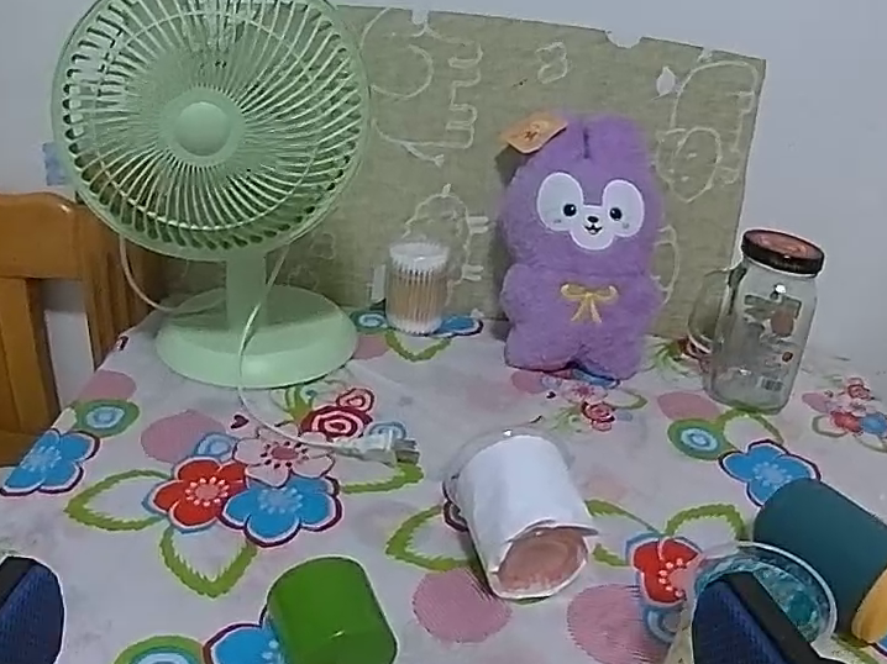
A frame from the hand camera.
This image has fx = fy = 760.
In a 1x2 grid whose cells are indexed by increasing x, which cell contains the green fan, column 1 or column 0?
Column 0.
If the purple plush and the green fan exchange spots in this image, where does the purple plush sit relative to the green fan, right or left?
Left.
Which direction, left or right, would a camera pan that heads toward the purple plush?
Right.
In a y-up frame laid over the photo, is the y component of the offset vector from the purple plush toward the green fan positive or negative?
Positive.
